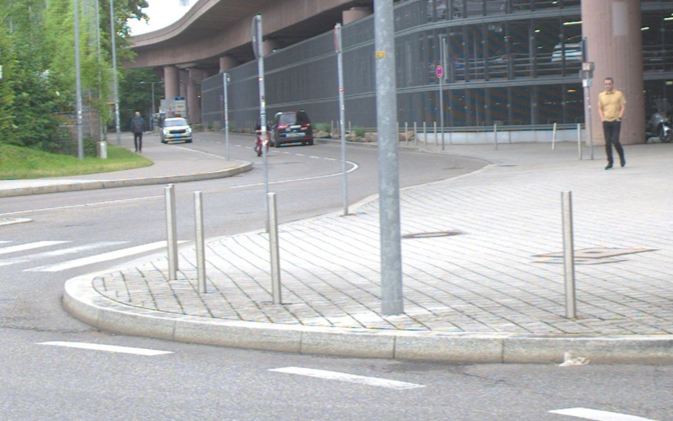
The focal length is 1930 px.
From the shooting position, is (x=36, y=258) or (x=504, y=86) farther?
(x=504, y=86)

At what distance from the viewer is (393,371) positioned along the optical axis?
13.1 metres

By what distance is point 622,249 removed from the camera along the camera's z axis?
796 inches

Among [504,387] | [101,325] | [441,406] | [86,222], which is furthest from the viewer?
[86,222]

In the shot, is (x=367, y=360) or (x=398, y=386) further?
(x=367, y=360)

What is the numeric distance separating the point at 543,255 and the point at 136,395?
872 cm

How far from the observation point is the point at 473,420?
10.5m

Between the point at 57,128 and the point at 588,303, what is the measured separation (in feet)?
177

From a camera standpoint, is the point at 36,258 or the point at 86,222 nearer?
the point at 36,258

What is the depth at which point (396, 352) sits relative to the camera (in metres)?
13.5

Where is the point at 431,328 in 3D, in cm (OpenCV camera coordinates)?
(68, 84, 1399)

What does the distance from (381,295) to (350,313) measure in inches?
57.4

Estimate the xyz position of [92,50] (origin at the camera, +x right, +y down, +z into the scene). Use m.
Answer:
(-9.32, -6.09, 73.77)

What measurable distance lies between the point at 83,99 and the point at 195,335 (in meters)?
53.6

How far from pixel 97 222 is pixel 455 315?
58.4ft

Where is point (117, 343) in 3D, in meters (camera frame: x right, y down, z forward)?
(-1.74, 1.05, 15.31)

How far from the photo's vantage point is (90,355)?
14.4 metres

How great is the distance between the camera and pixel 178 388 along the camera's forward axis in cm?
1232

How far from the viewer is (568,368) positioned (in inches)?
502

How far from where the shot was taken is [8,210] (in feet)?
118

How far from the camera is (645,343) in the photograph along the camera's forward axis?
495 inches

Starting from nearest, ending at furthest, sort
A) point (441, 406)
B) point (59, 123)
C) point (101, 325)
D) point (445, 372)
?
point (441, 406)
point (445, 372)
point (101, 325)
point (59, 123)

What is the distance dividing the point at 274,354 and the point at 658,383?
3415 millimetres
